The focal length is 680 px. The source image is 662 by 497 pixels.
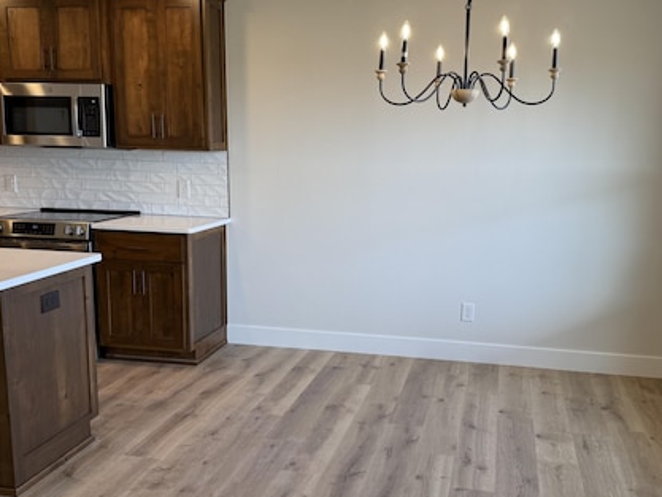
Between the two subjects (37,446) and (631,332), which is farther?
(631,332)

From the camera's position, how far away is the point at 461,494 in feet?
9.29

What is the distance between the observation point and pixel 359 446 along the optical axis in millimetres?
3293

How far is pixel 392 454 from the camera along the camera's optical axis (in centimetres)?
321

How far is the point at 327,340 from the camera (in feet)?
15.9

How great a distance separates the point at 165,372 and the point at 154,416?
73 cm

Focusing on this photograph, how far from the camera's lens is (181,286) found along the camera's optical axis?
4377mm

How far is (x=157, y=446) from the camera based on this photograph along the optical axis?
329 cm

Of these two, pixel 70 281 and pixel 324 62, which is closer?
pixel 70 281

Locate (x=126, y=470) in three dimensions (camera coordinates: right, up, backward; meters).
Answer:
(-0.90, -0.98, -3.05)

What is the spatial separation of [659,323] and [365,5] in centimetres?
278

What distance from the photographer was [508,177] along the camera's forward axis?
14.3 ft

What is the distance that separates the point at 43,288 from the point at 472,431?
215 centimetres

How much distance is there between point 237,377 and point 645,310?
2.63 meters

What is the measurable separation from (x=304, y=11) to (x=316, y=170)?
1.04m

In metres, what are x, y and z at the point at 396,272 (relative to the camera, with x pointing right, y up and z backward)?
(0.45, -0.16, -4.66)

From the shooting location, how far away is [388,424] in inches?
140

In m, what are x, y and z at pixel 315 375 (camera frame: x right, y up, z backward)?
(-0.10, -0.81, -4.33)

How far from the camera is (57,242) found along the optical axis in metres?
4.45

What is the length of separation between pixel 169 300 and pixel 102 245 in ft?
1.83

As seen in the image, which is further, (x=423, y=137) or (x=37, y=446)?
(x=423, y=137)
